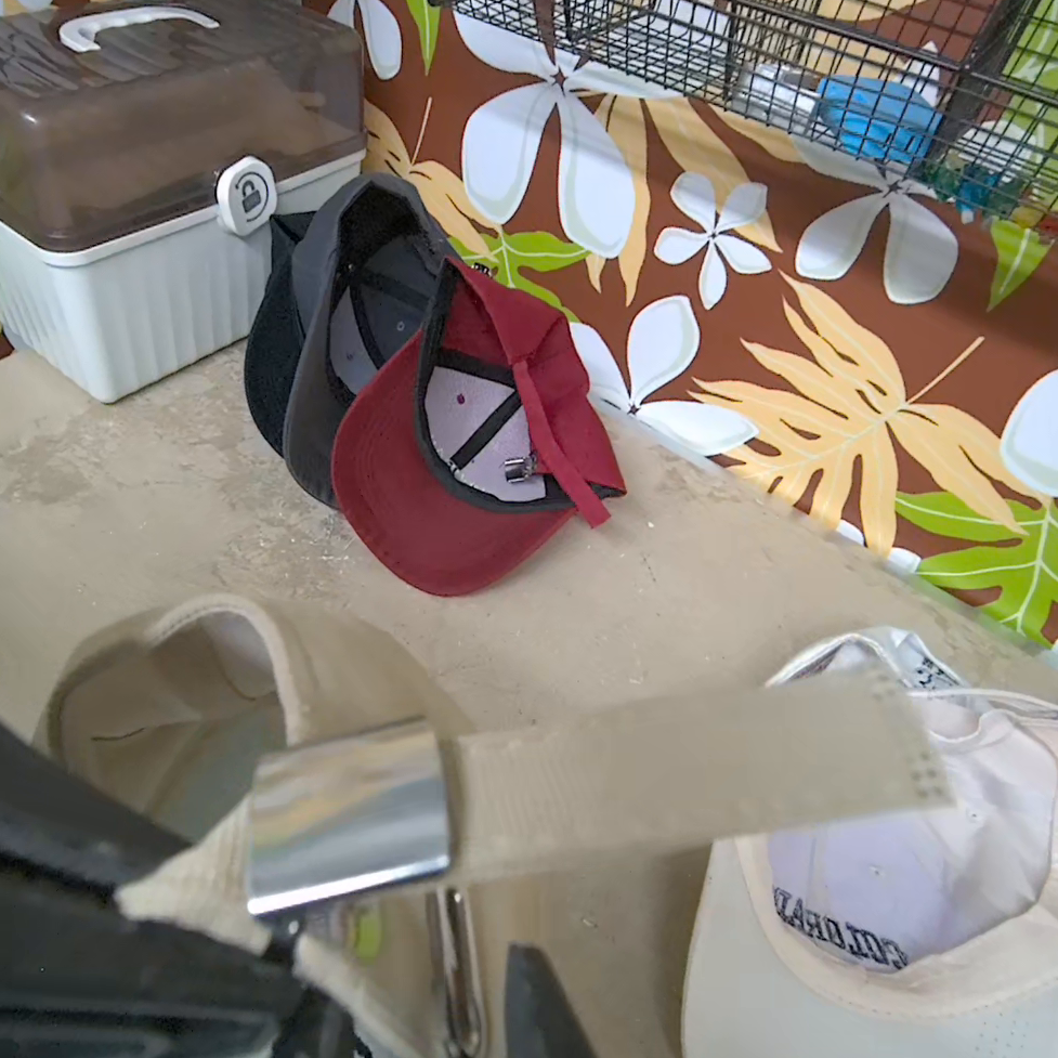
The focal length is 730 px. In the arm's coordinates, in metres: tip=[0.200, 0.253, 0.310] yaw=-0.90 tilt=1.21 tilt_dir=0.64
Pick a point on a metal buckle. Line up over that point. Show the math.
Metal buckle: pixel (351, 827)
Spot straight below the gripper: (427, 998)
Error right in the image ~ -0.011 m
Error up in the image ~ 0.005 m
Image right, in the arm's axes = (cos(yaw), sin(yaw)) = (cos(-0.90), sin(-0.90)) = (0.622, -0.783)
Image up, in the arm's axes = (-sin(yaw), cos(yaw)) = (0.783, 0.622)
Move = error right * image right + error up * image up = -0.011 * (0.622, -0.783) + 0.005 * (0.783, 0.622) = (-0.003, 0.012) m
New position = tip + move = (0.200, 0.253) + (-0.003, 0.012) = (0.197, 0.265) m
Length of the move = sqrt((-0.003)**2 + 0.012**2) = 0.012 m
Lined up before moving (within 0.02 m)? 0.012 < 0.02, so yes
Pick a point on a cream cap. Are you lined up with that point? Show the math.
Cream cap: pixel (895, 1013)
Spot straight below the gripper: (427, 998)
Error right in the image ~ 0.253 m
Error up in the image ~ 0.073 m (as if seen from straight overhead; perspective puts the point's pixel below the landing spot)
Image right, in the arm's axes = (cos(yaw), sin(yaw)) = (cos(-0.90), sin(-0.90)) = (0.622, -0.783)
Image up, in the arm's axes = (-sin(yaw), cos(yaw)) = (0.783, 0.622)
Move = error right * image right + error up * image up = 0.253 * (0.622, -0.783) + 0.073 * (0.783, 0.622) = (0.215, -0.153) m
New position = tip + move = (0.200, 0.253) + (0.215, -0.153) = (0.415, 0.100) m
Length of the move = sqrt(0.215**2 + (-0.153)**2) = 0.264 m
Lined up (within 0.02 m)? 0.264 >= 0.02, so no
